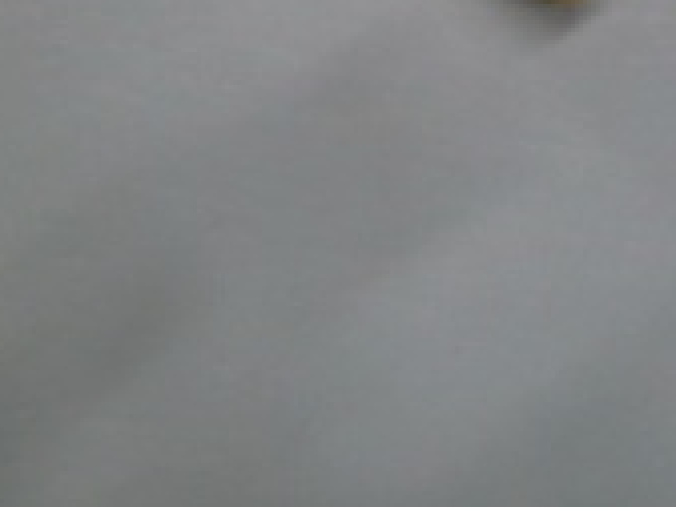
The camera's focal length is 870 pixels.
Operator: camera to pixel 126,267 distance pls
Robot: Roughly 5.9 inches.
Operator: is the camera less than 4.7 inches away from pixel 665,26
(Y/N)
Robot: N.
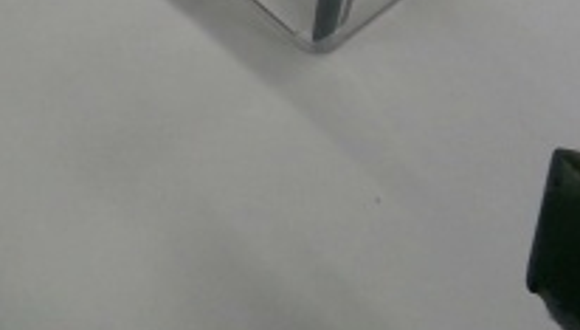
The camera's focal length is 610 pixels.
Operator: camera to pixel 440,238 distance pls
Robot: Roughly 7.3 inches.
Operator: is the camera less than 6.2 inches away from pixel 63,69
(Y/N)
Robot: N.
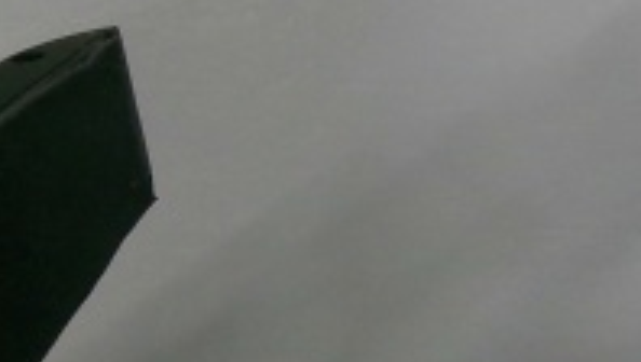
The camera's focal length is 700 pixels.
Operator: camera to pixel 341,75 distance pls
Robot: Roughly 5.5 inches.
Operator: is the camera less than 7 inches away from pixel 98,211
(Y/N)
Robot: Y.
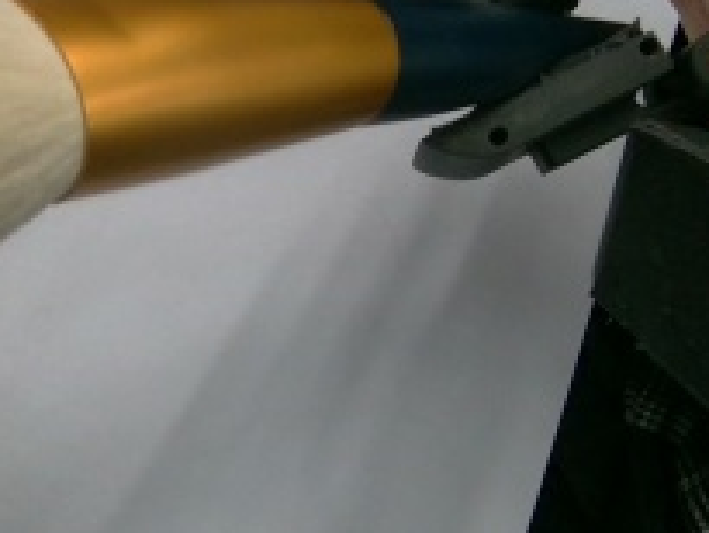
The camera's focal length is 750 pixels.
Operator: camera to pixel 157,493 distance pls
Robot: Roughly 7.0 inches.
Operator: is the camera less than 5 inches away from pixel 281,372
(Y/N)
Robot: N.
